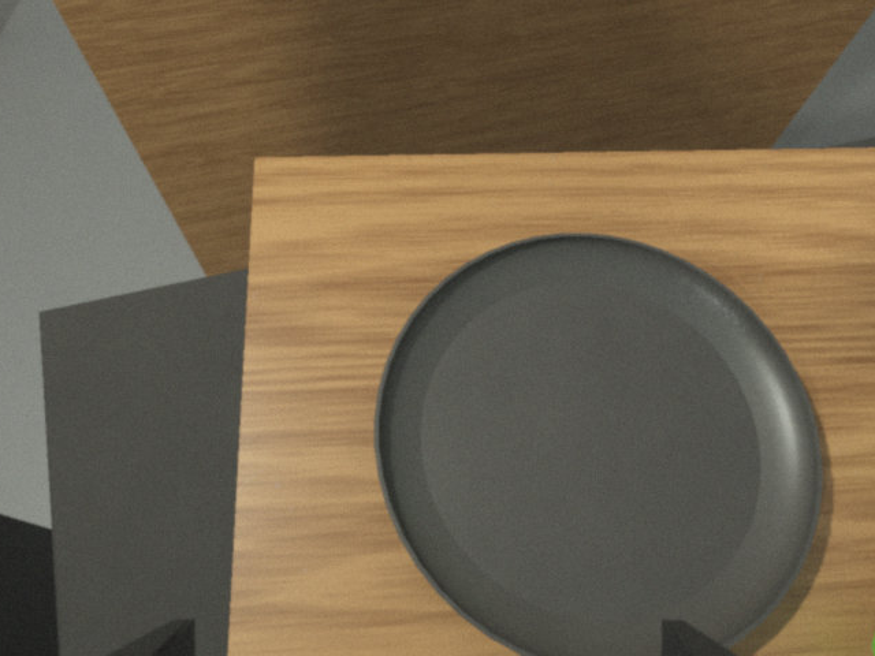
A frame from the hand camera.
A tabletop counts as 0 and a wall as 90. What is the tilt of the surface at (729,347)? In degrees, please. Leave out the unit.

24

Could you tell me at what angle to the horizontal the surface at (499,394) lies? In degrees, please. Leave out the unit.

0

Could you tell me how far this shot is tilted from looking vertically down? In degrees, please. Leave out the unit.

24

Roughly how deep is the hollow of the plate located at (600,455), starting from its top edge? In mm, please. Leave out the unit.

18

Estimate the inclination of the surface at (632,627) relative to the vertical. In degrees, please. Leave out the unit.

68

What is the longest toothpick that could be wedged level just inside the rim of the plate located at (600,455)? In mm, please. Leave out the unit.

237

